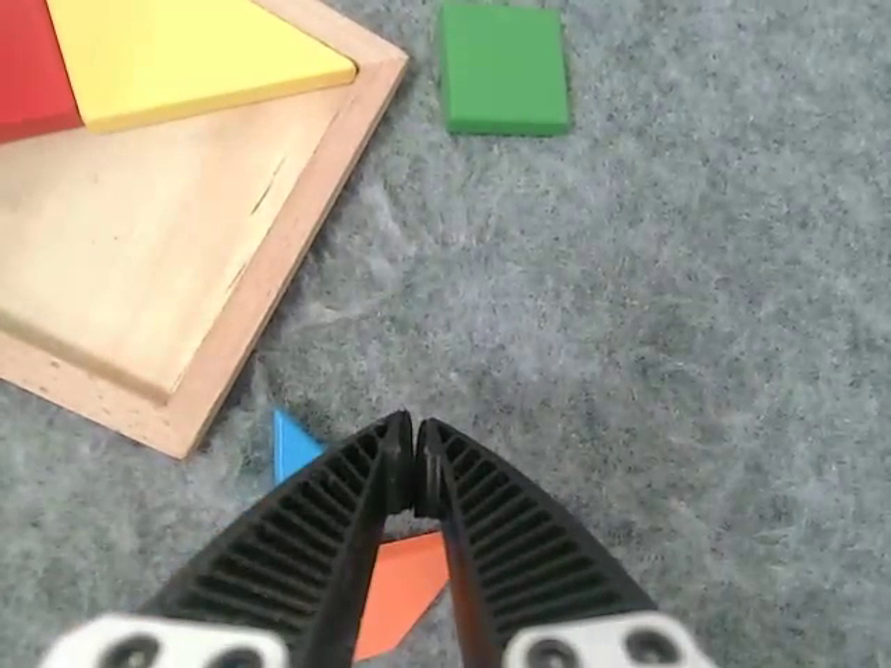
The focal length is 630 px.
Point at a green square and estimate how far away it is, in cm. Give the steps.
Position in the image: (503, 68)
Endpoints: (439, 68), (565, 68)
Apparent size = 565 - 439 = 126 px
Physical size ~ 3.7 cm
Depth = focal length * physical size / apparent size = 630 * 3.7 / 126 = 18.5 cm
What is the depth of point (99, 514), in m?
0.154
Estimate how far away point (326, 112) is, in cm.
17.3
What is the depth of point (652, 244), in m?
0.192
